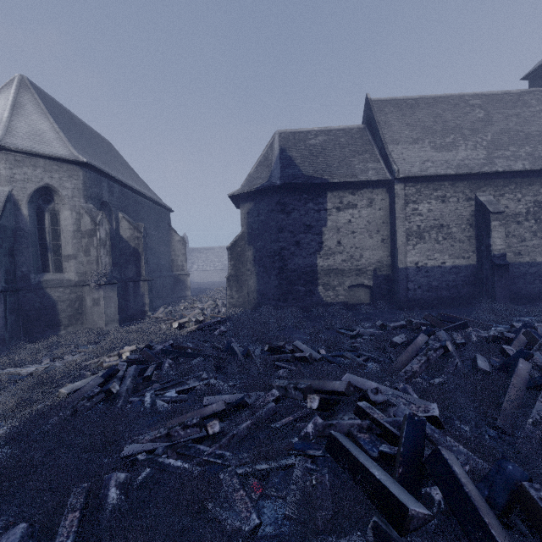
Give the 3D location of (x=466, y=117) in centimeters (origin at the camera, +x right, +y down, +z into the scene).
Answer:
(1182, -931, 1641)

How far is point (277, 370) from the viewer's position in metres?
6.43

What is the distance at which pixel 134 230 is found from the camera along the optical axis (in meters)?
14.7

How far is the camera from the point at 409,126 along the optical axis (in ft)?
53.1

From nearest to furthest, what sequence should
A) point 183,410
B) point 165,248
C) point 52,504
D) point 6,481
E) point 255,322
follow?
point 52,504 → point 6,481 → point 183,410 → point 255,322 → point 165,248

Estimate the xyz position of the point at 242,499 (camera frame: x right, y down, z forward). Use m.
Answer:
(-0.30, 2.37, 2.82)

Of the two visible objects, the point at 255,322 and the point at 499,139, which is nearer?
the point at 255,322

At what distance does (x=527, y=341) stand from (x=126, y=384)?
367 inches

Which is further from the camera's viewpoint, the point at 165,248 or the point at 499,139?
the point at 165,248

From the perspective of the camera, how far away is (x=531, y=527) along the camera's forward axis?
2.39 metres

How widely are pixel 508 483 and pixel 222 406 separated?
11.3 ft

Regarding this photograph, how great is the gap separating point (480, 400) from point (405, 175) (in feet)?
40.1

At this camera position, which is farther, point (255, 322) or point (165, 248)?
point (165, 248)

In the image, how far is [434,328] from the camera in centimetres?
945

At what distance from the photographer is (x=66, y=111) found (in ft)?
49.3

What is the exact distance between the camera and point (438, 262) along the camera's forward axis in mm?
14188

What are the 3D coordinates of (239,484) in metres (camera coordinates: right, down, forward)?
(-0.36, 2.43, 3.07)

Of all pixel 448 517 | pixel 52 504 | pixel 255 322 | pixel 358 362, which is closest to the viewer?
pixel 448 517

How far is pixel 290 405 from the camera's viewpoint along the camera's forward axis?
448 cm

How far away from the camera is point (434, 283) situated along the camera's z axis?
14.2m

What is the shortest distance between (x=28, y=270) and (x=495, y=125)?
24.8 meters

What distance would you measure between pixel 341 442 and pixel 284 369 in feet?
8.59

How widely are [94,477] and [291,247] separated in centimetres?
1282
